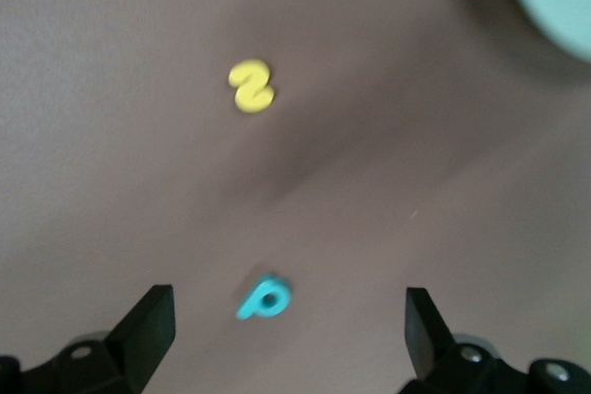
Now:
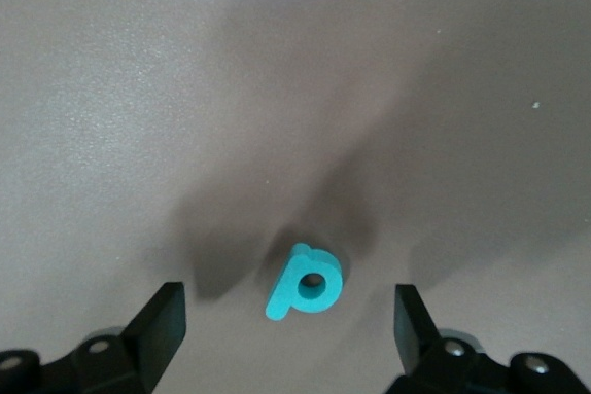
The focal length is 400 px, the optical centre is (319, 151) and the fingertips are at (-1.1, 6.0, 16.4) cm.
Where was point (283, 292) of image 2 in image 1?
[250, 303]
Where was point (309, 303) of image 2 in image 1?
[265, 311]
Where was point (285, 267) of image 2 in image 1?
[255, 289]
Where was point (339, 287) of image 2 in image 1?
[286, 301]
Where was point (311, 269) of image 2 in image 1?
[269, 292]
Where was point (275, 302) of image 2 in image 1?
[243, 309]
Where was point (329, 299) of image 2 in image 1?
[280, 308]
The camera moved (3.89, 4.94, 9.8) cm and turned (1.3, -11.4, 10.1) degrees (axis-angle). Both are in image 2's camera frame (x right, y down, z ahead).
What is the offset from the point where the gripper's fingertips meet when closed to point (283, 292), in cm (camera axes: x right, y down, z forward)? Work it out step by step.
Match in image 1: (250, 303)
Lens distortion: small
Corrected for the turn = (250, 303) rotated by (-1.3, 11.4, -10.1) degrees = (358, 315)
Disparity in x = 358 − 283 = 75 px
Pixels from centre = 358 − 319 = 39 px
Depth = (focal length × move right − pixels from centre × move ahead) ÷ disparity = (400 × 3.89 − 39 × 9.8) ÷ 75 = (1556 − 382.2) ÷ 75 = 1173.8 ÷ 75 = 15.7 cm
Right of the camera = (x − centre x) × depth ÷ focal length = (283 − 319) × 15.7 ÷ 400 = -1.4 cm
Down from the camera = (y − centre y) × depth ÷ focal length = (292 − 151) × 15.7 ÷ 400 = 5.5 cm
From the fingertips = (right, down, depth) − fingertips = (-1.4, 5.5, 15.7) − (-1.1, 6.0, 16.4) = (-0.3, -0.5, -0.7) cm
Between the fingers? yes
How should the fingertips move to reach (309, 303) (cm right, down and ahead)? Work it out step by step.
Match in image 1: (265, 311)
Lens distortion: small
Corrected for the turn = (265, 311) rotated by (-1.3, 11.4, -10.1) degrees = (374, 322)
Disparity in x = 374 − 309 = 65 px
Pixels from centre = 374 − 319 = 55 px
Depth = (focal length × move right − pixels from centre × move ahead) ÷ disparity = (400 × 3.89 − 55 × 9.8) ÷ 65 = (1556 − 539) ÷ 65 = 1017 ÷ 65 = 15.6 cm
Right of the camera = (x − centre x) × depth ÷ focal length = (309 − 319) × 15.6 ÷ 400 = -0.4 cm
Down from the camera = (y − centre y) × depth ÷ focal length = (303 − 151) × 15.6 ÷ 400 = 5.9 cm
From the fingertips = (right, down, depth) − fingertips = (-0.4, 5.9, 15.6) − (-1.1, 6.0, 16.4) = (0.7, -0.1, -0.8) cm
Between the fingers? yes
